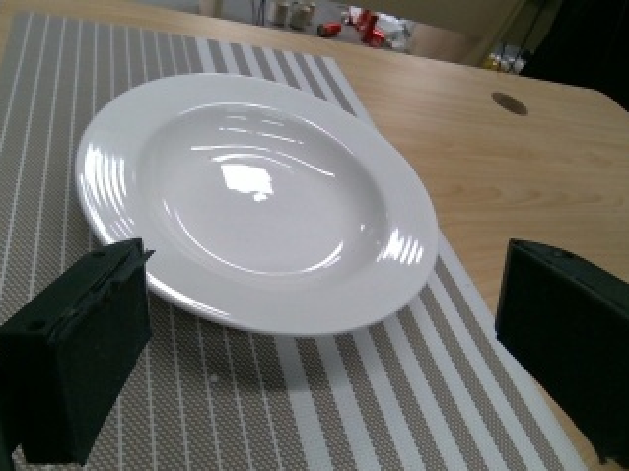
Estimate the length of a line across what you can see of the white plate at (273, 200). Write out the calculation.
Real size ≈ 19.9 cm
Opposite edges: (81, 140), (430, 271)
Size in the image = √((430 − 81)² + (271 − 140)²) = 373 px
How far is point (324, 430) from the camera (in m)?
0.197
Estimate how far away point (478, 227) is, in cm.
33.6
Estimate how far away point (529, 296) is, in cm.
8.0
